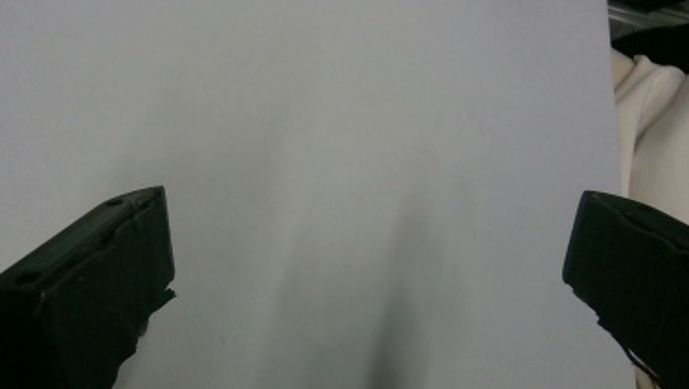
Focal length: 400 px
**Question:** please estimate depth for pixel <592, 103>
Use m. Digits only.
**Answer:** 0.199

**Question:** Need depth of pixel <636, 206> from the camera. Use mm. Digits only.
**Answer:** 79

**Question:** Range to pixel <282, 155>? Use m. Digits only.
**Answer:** 0.166

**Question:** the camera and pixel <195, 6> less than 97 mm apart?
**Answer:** No.

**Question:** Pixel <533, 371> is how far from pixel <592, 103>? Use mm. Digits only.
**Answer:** 133

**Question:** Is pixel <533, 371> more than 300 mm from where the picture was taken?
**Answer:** No.

